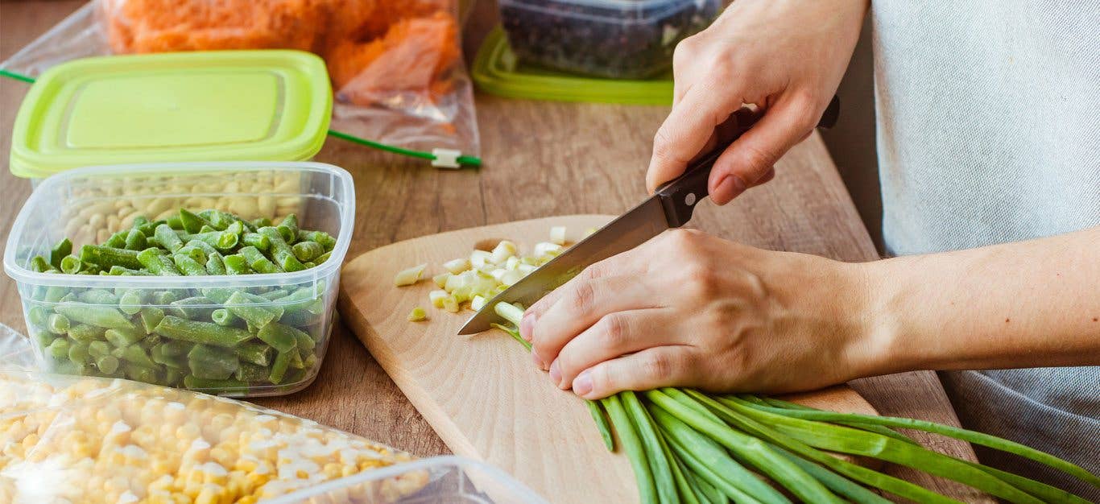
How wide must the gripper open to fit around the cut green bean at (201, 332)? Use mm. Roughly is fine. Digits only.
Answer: 8
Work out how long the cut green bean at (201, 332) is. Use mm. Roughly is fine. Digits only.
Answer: 39
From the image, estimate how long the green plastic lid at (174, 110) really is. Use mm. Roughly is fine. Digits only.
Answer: 162
